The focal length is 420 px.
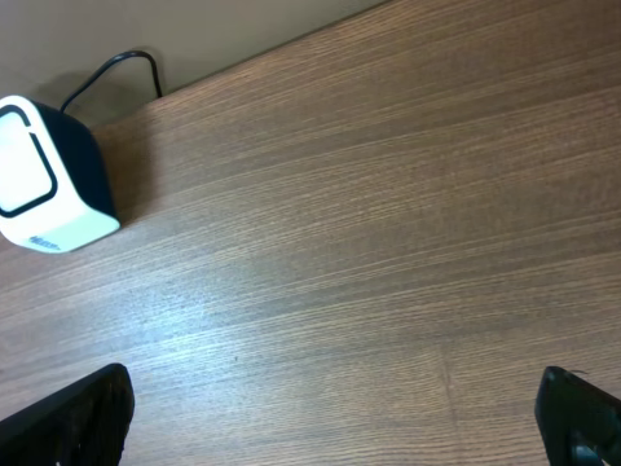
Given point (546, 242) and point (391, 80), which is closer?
point (546, 242)

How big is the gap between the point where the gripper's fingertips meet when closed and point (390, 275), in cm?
24.4

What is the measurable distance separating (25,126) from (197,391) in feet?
0.882

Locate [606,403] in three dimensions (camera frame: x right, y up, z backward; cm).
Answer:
(5.2, -3.0, -7.0)

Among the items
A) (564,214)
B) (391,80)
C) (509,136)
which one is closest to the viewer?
(564,214)

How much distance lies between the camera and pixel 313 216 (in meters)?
0.359

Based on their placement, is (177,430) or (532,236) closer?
(532,236)

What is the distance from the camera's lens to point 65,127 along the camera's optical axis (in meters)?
0.386

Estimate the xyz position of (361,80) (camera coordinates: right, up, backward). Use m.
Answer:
(0.045, 0.132, -0.362)

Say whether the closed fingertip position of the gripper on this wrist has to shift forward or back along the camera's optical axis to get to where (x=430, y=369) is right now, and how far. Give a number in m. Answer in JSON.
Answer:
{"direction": "forward", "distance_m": 0.217}

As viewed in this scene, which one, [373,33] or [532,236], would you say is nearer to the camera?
[532,236]

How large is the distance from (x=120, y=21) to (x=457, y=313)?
1.176 ft

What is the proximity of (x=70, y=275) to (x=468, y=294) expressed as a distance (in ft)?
1.252

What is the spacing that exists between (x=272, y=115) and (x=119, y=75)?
6.18 inches

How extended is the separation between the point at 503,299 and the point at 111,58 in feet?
1.289

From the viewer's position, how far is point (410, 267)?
0.327 metres

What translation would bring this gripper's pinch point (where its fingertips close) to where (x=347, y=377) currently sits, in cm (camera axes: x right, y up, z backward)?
(2.4, -8.0, -23.6)

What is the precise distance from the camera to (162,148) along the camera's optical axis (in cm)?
42.0

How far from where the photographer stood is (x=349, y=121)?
36.0cm

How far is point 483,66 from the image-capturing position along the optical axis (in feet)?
1.083

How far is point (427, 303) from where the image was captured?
1.047 ft

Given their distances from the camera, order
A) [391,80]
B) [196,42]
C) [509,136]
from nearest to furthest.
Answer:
[509,136], [391,80], [196,42]

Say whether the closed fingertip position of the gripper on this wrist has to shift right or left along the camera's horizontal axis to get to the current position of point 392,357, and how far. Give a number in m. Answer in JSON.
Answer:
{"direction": "right", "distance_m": 0.059}

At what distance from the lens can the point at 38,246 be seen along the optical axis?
408 mm

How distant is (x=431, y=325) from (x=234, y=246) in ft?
0.595

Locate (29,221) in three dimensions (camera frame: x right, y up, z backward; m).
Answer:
(-0.245, 0.010, -0.379)

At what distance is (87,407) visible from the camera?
0.081 metres
